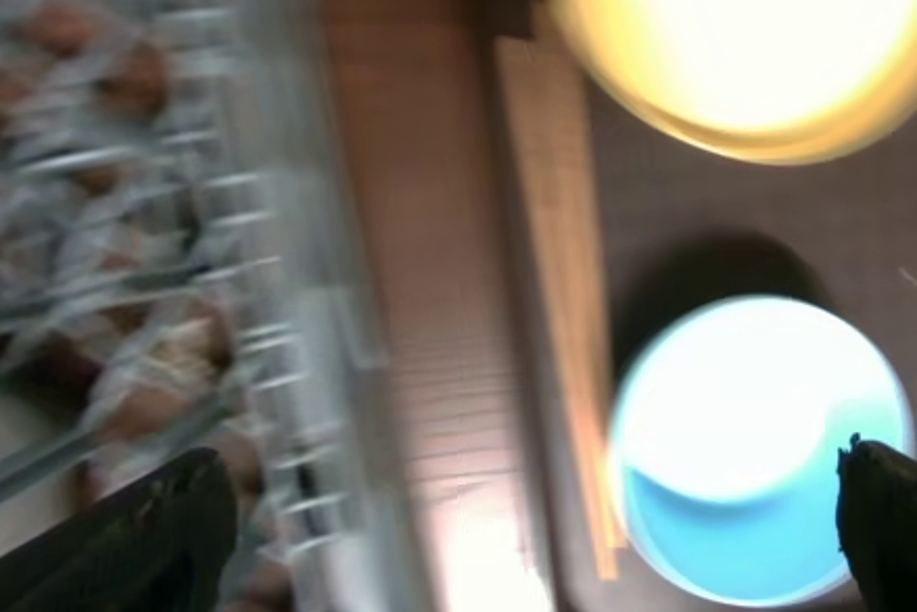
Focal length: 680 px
Tell me the along-axis distance from the gripper's tips to the light-blue bowl at (725, 512).
[A] 8.3 centimetres [B] 14.7 centimetres
[B]

Wrist camera view: which way, up or down, to aim the gripper at the light-blue bowl at (725, 512)?
[A] up [B] down
[B]

Is the light-blue bowl at (725, 512) to the gripper's left or to its right?
[A] right [B] left
[A]

